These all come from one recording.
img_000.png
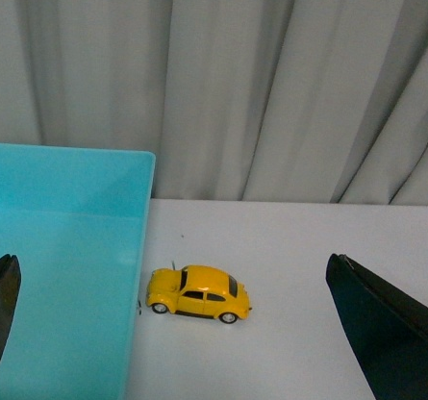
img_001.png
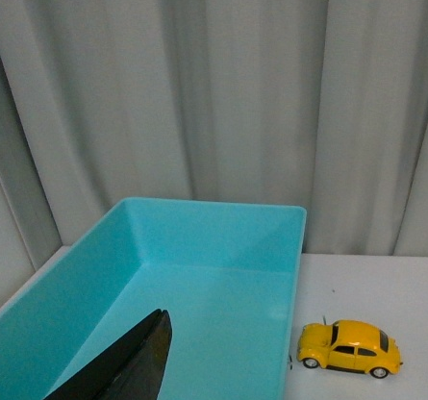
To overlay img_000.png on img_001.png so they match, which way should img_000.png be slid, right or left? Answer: right
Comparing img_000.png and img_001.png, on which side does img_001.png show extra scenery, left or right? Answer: left
